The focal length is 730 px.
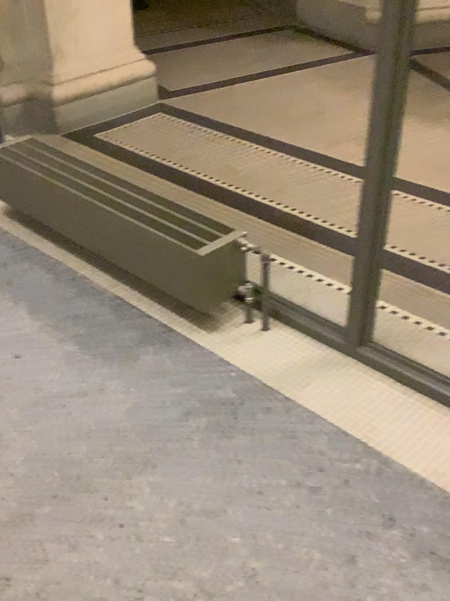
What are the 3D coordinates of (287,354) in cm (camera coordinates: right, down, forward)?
(19, 16, 221)

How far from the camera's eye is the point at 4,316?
2388 millimetres

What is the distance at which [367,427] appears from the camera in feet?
6.39

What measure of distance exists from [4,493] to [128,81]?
9.52ft

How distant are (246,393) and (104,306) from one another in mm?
638

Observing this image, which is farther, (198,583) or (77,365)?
(77,365)

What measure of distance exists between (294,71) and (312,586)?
3802 mm

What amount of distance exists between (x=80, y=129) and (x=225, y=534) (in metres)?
2.67

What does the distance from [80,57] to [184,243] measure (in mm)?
2062

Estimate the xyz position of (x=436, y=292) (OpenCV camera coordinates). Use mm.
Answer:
(710, -26, 2476)

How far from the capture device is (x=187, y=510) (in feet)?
5.62

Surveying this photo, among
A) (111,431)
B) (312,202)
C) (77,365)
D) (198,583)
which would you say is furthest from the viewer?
(312,202)

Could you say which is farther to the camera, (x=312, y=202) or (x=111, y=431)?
(x=312, y=202)

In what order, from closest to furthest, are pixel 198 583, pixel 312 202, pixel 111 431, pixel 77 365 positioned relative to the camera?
pixel 198 583
pixel 111 431
pixel 77 365
pixel 312 202

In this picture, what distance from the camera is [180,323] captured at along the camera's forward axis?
234 cm

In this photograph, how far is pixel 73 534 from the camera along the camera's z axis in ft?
5.43

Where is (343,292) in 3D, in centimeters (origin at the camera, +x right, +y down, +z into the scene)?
(41, -3, 253)

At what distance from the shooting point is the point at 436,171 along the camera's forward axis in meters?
3.35

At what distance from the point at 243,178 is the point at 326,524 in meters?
1.96

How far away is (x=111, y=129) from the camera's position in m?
3.81

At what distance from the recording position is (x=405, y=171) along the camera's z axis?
10.8 ft

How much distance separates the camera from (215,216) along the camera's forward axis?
3058mm
